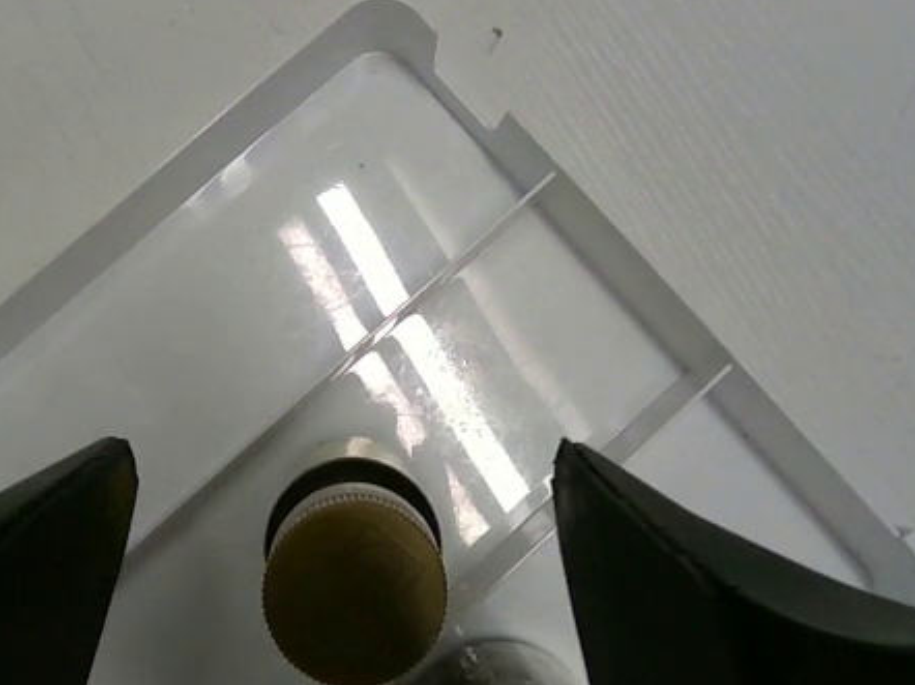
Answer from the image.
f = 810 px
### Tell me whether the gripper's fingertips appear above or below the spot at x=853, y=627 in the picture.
above

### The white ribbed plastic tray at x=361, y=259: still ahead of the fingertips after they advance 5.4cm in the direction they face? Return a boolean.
true

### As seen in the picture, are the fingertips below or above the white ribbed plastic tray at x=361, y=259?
below

